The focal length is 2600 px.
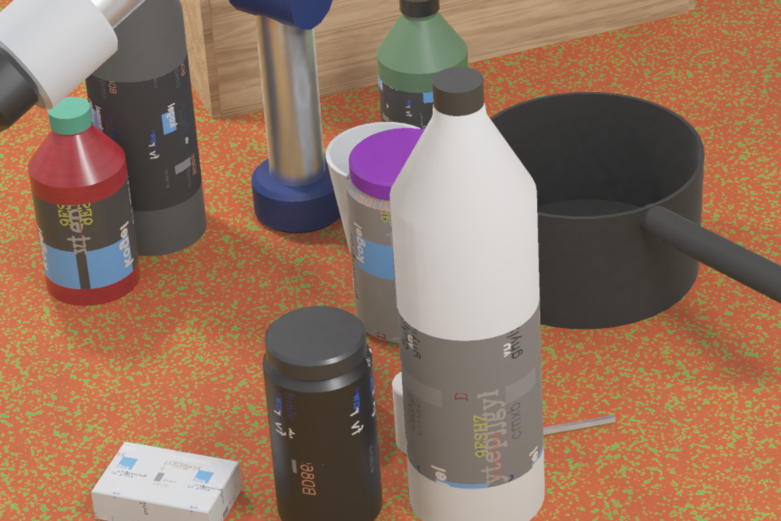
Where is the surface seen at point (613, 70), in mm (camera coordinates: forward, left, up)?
(2126, -182, 155)

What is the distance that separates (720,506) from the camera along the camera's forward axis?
5.461 ft

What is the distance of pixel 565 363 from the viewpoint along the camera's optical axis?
1.80 m

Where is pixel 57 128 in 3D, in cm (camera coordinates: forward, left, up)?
(183.0, 23.5, 9.3)

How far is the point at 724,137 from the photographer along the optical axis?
2031 mm

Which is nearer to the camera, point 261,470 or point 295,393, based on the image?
point 295,393

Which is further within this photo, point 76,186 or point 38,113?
point 38,113

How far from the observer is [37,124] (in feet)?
6.91

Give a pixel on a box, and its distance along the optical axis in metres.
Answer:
(165,486), 1.675 metres

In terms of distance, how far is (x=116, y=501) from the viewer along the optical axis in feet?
5.49

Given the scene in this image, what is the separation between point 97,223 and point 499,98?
0.40 m

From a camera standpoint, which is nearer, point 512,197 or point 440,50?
point 512,197

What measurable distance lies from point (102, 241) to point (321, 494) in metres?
0.33

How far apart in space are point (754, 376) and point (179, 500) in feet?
1.33

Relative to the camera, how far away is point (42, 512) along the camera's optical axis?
169.7 cm

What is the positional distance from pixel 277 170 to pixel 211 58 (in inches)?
6.60

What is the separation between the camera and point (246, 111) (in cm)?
210.0

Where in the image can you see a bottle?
(469, 315)

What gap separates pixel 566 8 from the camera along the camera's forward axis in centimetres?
215.4
